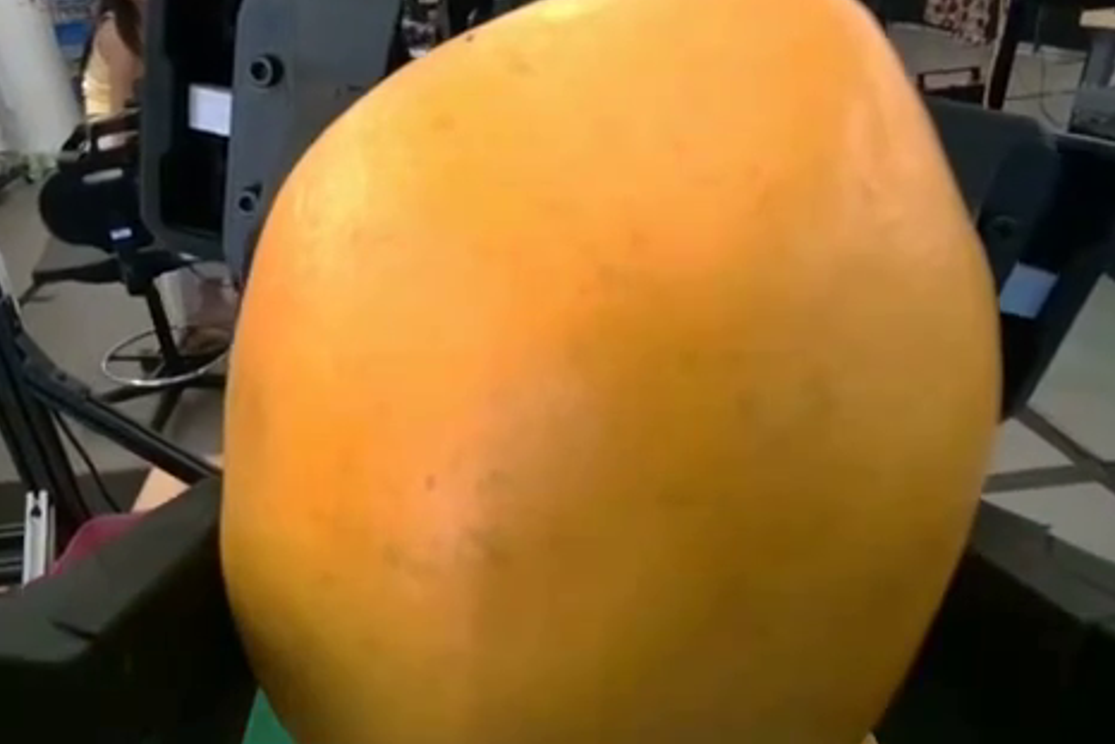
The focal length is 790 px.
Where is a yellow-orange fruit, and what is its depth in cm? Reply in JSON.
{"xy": [613, 400], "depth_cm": 6.0}
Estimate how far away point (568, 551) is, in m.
0.06
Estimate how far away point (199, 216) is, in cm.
15.5
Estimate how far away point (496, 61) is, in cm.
6.8
